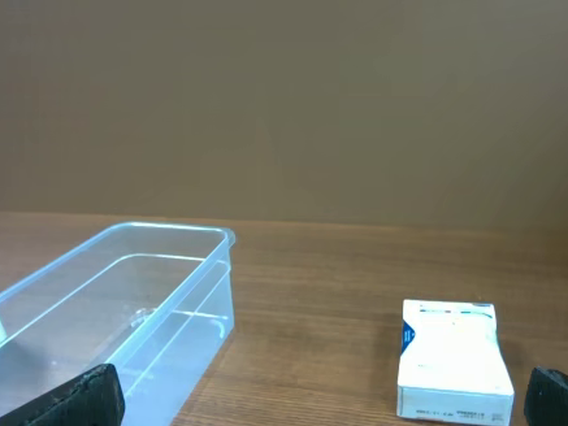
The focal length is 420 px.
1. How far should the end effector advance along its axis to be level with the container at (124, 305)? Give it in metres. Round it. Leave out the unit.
0.27
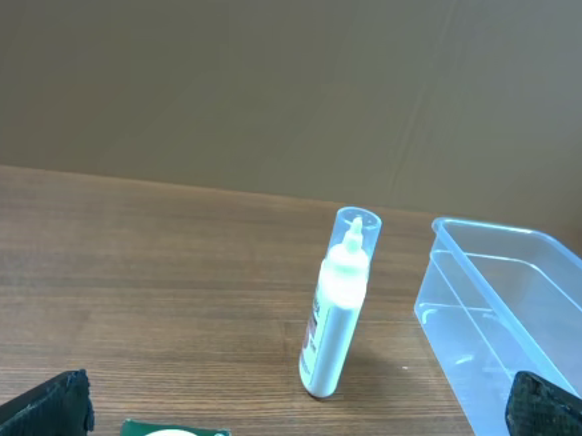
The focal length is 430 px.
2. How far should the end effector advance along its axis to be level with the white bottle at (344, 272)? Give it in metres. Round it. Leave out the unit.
0.17
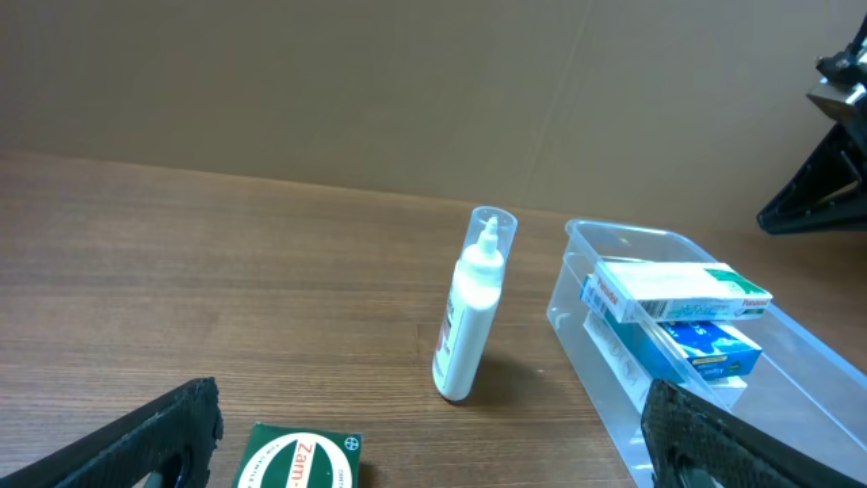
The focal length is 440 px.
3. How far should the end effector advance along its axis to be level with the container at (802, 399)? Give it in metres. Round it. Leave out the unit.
0.16
